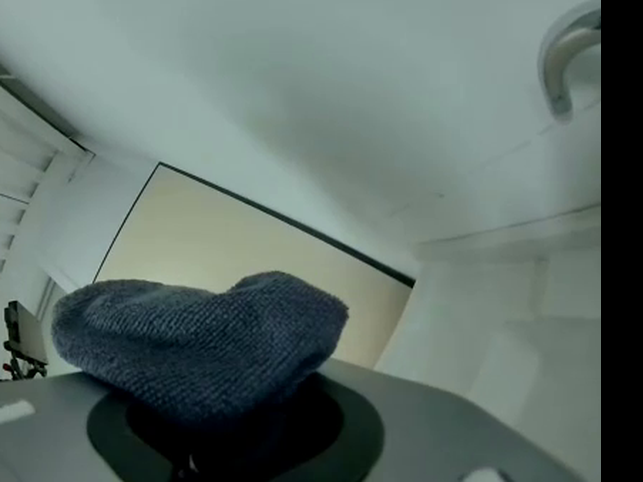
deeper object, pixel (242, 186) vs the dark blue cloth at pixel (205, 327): pixel (242, 186)
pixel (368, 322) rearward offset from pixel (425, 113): 526 mm
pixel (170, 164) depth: 903 mm
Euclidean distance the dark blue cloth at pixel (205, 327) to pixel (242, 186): 800 mm
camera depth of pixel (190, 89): 369 mm
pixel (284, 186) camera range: 643 mm
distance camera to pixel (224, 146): 563 mm
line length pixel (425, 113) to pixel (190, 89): 447 mm
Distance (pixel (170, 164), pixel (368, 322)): 1130 mm
